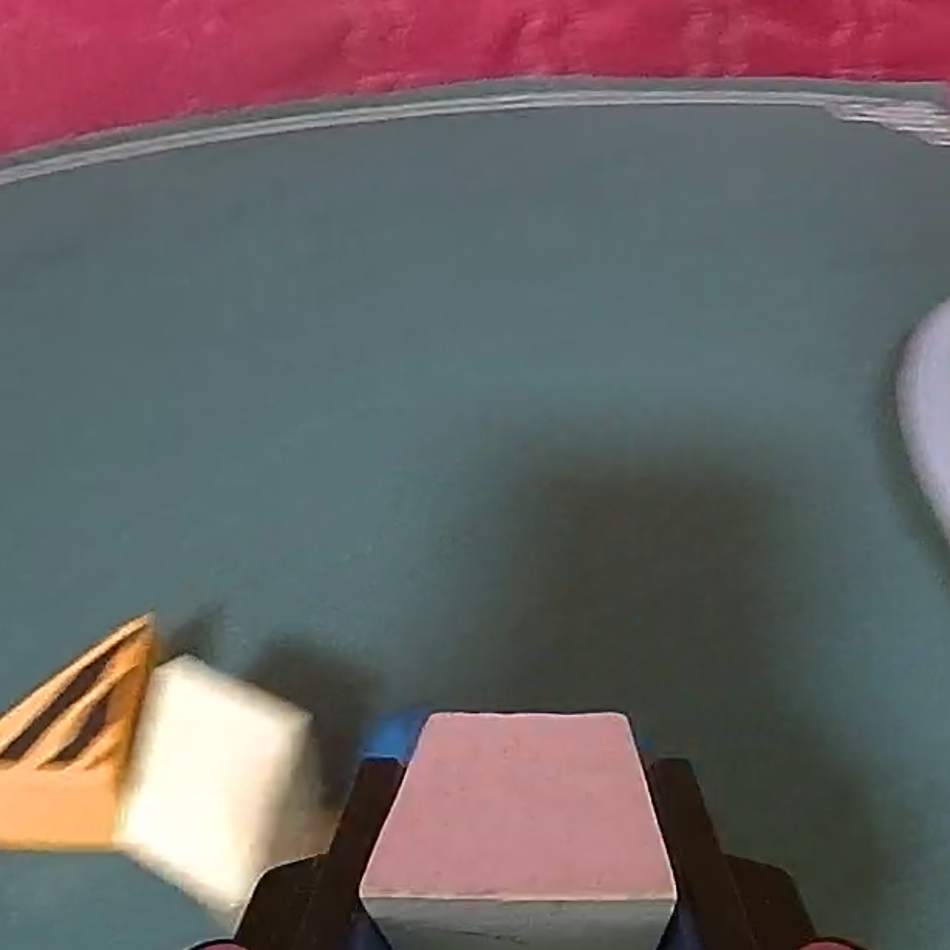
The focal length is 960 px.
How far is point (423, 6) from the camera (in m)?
0.46
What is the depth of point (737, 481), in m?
0.27
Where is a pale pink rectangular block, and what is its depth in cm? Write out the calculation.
Location: (523, 845)
Edges: (372, 850), (667, 853)
Apparent span = √((667 − 372)² + (853 − 850)²) = 295 px
Real span ≈ 3.1 cm
Distance = focal length × real span / apparent span = 960 × 3.1 / 295 = 10.1 cm
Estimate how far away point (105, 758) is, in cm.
16.3
